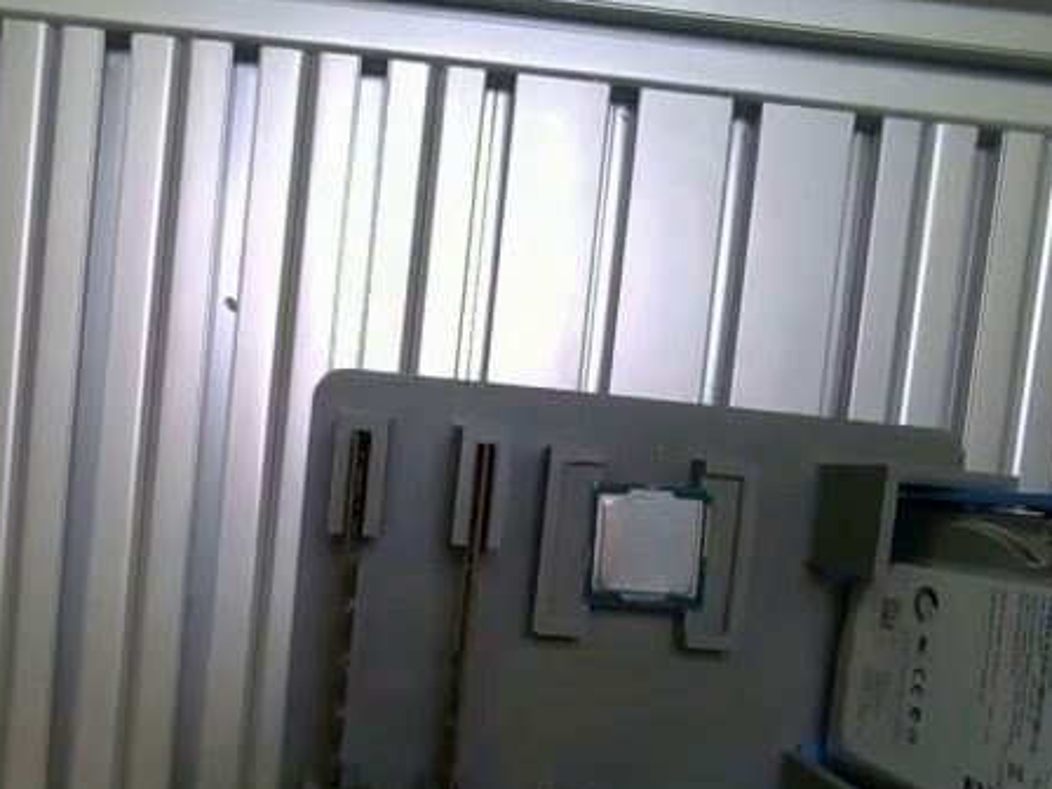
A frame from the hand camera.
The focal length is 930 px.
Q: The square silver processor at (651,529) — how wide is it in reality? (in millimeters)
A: That'd be about 34 mm.
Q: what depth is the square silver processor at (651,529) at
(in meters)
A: Roughly 0.275 m from the viewpoint.
